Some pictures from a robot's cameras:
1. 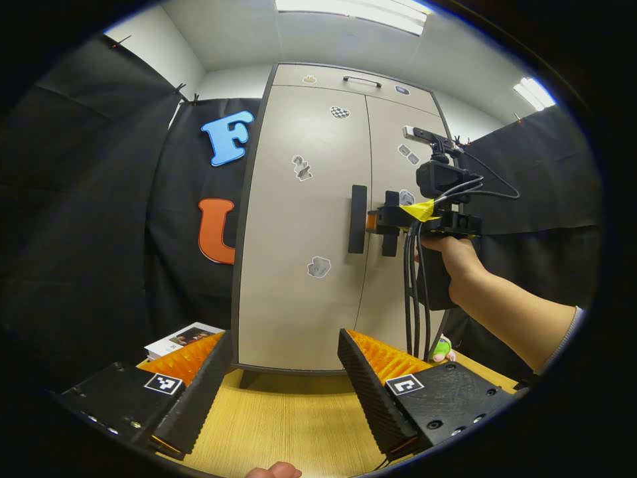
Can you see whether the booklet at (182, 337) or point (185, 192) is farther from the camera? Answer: point (185, 192)
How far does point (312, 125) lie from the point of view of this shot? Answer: about 16.2 inches
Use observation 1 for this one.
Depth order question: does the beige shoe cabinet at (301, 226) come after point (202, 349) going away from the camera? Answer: yes
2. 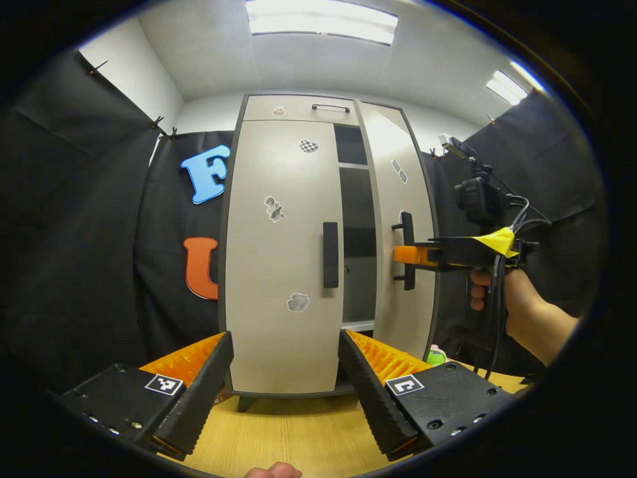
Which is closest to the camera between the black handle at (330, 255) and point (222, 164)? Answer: the black handle at (330, 255)
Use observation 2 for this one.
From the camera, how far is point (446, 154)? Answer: about 44.9 inches
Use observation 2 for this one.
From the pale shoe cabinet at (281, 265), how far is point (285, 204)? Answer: about 5.8 inches
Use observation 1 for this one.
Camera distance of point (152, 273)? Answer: about 28.3 inches
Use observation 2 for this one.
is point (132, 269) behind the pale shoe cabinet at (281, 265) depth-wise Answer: yes
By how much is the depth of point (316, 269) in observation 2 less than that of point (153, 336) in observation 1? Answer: 9.1 inches
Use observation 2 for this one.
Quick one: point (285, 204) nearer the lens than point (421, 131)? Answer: yes
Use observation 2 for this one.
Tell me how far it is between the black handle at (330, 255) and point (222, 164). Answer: about 33.0 inches
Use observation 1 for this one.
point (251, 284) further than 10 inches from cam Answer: yes
